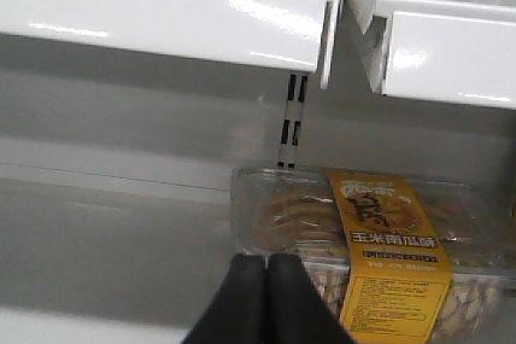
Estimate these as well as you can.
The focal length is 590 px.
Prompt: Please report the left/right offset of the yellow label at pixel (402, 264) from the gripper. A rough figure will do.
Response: Just about 0.10 m to the right.

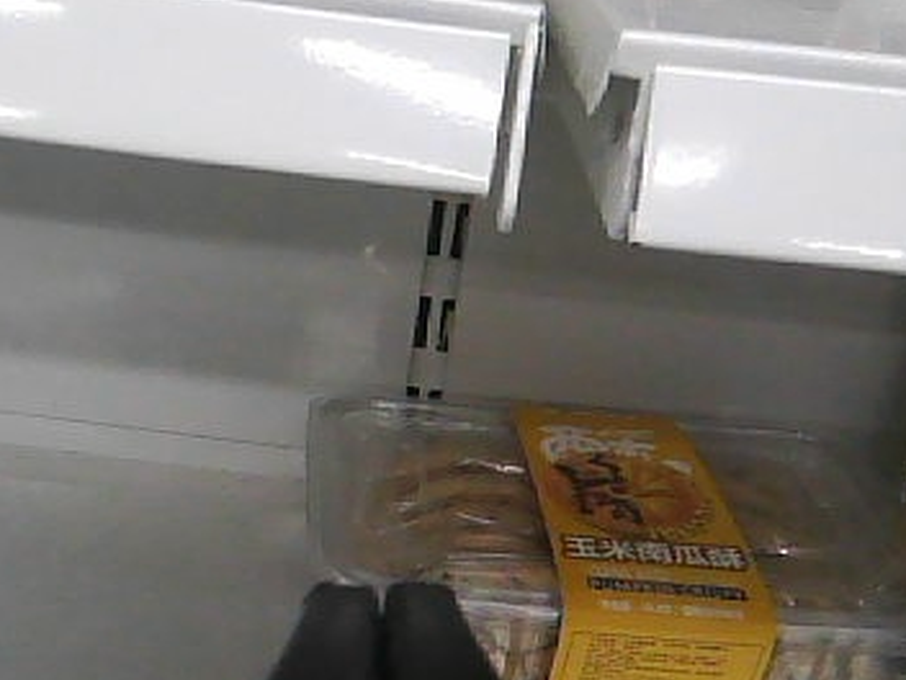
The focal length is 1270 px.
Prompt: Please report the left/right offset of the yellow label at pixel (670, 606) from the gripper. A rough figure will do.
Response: Just about 0.10 m to the right.

